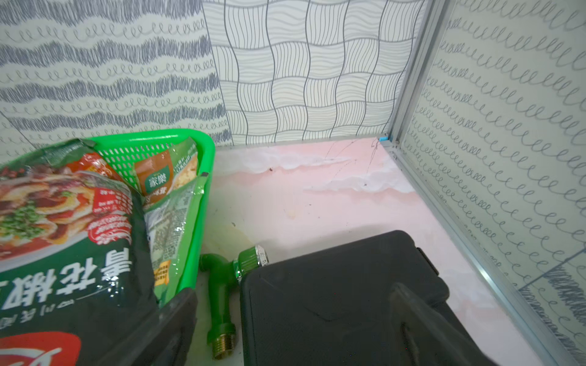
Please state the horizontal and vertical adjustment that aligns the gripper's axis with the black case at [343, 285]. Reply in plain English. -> Go 0.047 metres right and 0.076 metres down.
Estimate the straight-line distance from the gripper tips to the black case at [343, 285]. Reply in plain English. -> About 0.110 metres.
